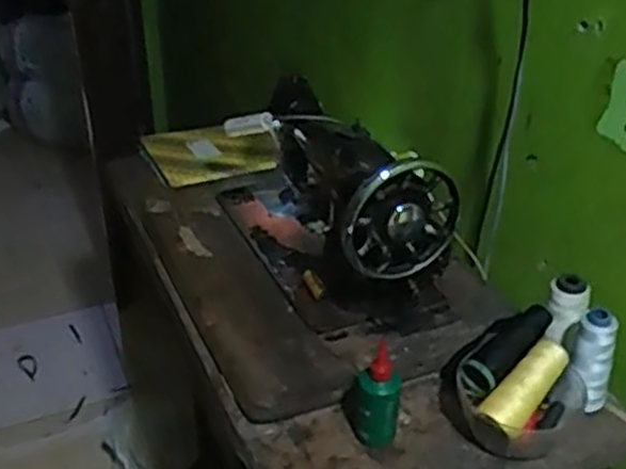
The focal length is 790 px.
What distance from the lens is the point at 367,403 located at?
0.77 m

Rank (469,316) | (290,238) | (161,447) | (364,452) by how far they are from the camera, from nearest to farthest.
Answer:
(364,452)
(469,316)
(290,238)
(161,447)

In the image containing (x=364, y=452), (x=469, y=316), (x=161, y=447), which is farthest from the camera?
(x=161, y=447)

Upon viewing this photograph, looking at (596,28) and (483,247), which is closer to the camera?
(596,28)

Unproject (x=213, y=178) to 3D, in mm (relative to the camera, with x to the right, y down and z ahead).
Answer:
(-155, -88, 1227)

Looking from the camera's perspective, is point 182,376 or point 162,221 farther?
point 182,376

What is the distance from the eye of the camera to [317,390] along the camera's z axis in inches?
32.70

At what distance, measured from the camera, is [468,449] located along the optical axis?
0.78 metres

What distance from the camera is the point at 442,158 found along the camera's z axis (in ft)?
3.79

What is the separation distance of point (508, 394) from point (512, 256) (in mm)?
269

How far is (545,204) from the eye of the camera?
93.2cm

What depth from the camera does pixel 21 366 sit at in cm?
197.5

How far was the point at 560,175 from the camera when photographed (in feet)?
2.95

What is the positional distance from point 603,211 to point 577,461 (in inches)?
10.26

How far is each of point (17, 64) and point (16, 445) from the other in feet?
4.81

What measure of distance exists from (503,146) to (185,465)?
101.9 centimetres

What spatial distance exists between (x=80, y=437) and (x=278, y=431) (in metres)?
1.15

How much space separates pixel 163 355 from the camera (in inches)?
74.29

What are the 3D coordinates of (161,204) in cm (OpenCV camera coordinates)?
(-22.2, -4.4, 114.3)

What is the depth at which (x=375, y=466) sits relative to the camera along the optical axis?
76.5cm

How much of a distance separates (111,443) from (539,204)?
1.17m

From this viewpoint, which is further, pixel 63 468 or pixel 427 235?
pixel 63 468

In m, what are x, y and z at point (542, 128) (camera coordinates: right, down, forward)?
(0.257, -0.119, 0.897)
